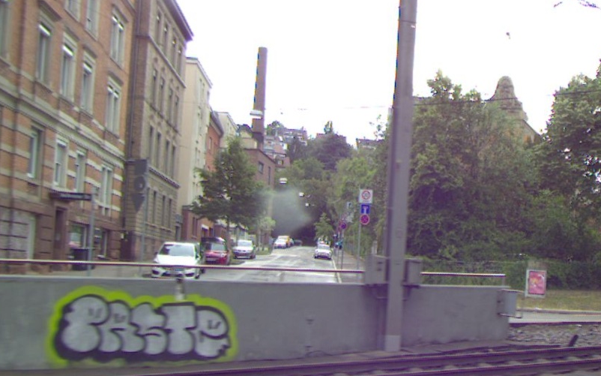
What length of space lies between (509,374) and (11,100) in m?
21.9

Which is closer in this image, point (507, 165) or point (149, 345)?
point (149, 345)

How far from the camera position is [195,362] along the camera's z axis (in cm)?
1113

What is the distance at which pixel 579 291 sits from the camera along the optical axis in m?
28.4

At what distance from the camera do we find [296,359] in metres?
10.4

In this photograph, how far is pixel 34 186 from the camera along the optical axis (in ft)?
94.7

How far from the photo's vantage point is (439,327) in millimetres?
13461

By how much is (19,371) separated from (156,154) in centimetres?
3905

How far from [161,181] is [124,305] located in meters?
38.9

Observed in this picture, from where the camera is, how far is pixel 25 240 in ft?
92.9

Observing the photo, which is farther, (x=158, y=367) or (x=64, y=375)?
(x=158, y=367)

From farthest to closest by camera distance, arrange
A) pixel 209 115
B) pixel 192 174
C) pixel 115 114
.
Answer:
pixel 209 115, pixel 192 174, pixel 115 114

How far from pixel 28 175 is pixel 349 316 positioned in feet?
62.1

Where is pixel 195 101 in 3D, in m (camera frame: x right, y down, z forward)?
(-8.32, -6.60, 62.53)

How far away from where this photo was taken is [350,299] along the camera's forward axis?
12.8 metres

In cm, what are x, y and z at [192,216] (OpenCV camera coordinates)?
(-866, 230, 6185)

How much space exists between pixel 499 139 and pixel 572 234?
19.8 feet

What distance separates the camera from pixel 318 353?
39.3ft

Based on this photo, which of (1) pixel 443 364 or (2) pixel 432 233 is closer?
(1) pixel 443 364

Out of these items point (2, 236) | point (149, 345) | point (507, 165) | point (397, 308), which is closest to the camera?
point (149, 345)

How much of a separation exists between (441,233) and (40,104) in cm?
1813

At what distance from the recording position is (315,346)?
12475 mm

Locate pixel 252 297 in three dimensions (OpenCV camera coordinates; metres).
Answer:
(-0.75, 1.72, 12.09)
